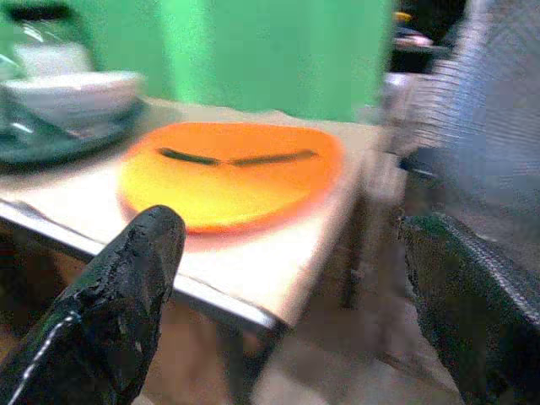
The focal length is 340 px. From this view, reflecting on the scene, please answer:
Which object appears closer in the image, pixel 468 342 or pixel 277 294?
pixel 468 342

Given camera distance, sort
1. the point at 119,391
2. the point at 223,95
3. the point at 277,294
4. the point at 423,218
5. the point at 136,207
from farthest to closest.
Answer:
the point at 223,95
the point at 136,207
the point at 277,294
the point at 423,218
the point at 119,391

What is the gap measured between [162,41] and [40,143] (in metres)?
0.245

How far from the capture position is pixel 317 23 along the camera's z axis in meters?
0.412

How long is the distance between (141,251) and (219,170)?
27.6cm

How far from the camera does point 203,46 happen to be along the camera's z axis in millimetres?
502

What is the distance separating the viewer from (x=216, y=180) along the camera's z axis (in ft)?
1.078

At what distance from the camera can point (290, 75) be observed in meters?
0.458

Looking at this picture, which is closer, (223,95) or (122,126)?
(122,126)

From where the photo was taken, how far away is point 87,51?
60.5 cm

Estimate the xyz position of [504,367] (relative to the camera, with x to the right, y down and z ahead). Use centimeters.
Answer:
(4.2, 3.0, 6.0)

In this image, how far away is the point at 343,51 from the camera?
1.350ft

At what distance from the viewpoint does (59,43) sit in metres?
0.557

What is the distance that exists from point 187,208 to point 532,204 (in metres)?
0.417

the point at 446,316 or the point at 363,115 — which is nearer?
the point at 446,316

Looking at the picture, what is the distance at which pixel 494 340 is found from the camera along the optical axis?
6.2 centimetres

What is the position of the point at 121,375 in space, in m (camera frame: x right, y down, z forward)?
(-0.028, 0.034, 0.064)

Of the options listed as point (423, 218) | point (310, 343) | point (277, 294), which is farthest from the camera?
point (310, 343)

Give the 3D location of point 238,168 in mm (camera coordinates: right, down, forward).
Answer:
(-31, -29, 347)

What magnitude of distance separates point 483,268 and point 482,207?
464mm

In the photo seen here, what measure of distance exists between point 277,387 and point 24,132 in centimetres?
72.0

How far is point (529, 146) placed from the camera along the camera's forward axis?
39.2cm

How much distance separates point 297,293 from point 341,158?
18.9cm
